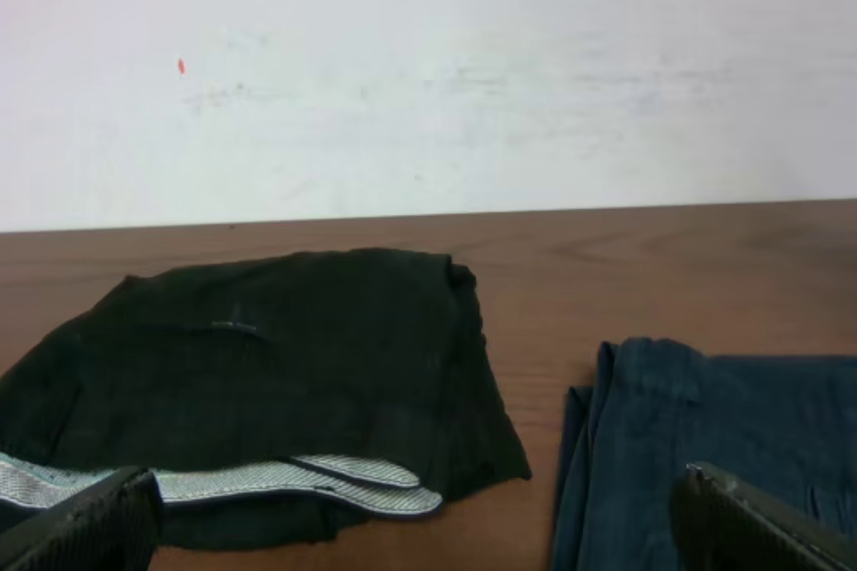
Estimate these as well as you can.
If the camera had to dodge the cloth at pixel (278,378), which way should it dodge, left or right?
right
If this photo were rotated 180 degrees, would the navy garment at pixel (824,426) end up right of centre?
no
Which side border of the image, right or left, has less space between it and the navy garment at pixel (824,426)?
right
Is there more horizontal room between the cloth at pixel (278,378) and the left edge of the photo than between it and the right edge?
no
